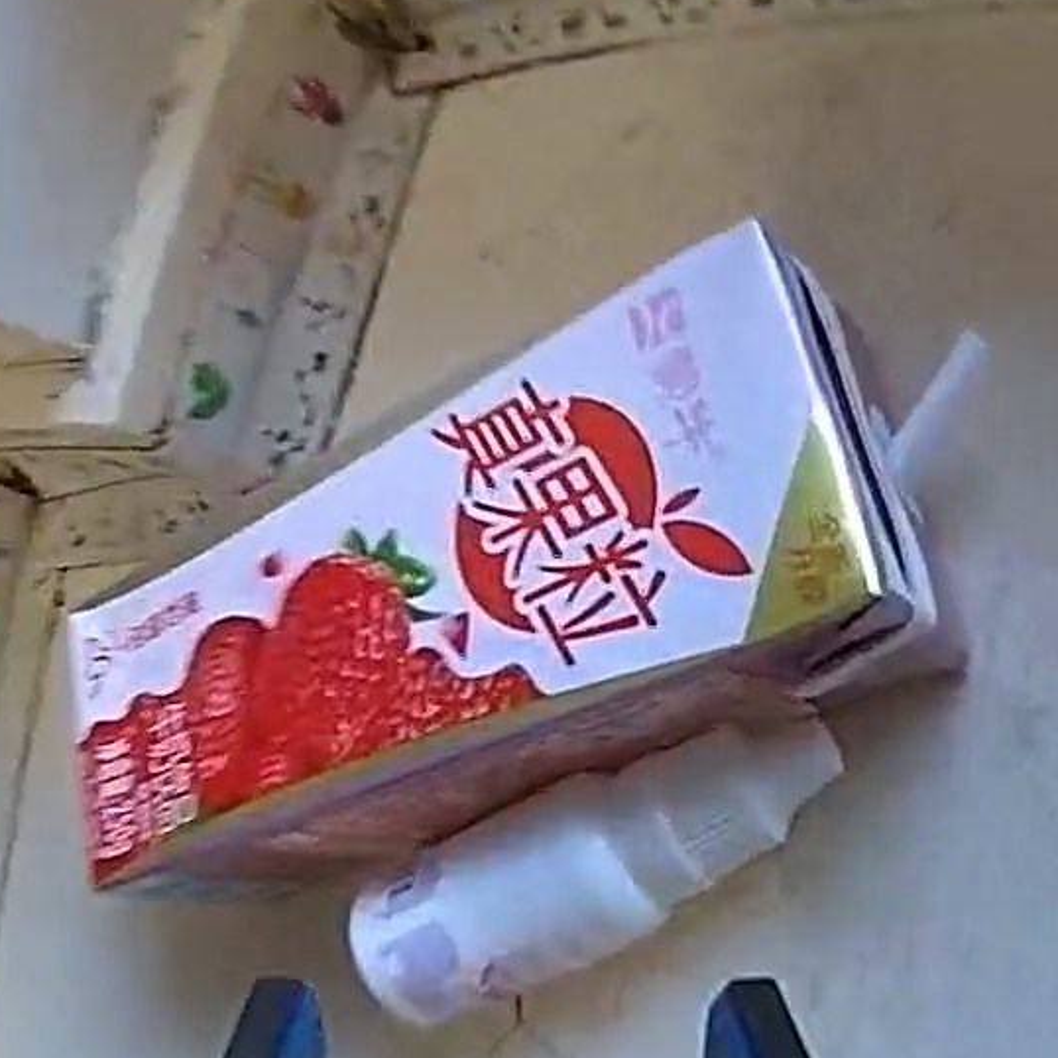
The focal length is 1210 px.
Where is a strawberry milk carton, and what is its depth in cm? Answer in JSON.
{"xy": [644, 537], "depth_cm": 13.4}
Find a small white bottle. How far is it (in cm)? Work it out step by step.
Location: (588, 866)
Edge pixels: (561, 784), (638, 938)
Apparent span = √((638 − 561)² + (938 − 784)²) = 172 px
Actual span ≈ 2.3 cm
Distance from the camera = focal length × actual span / apparent span = 1210 × 2.3 / 172 = 16.2 cm
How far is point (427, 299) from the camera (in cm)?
21.5
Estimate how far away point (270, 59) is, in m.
0.210
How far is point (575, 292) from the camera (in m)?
0.194
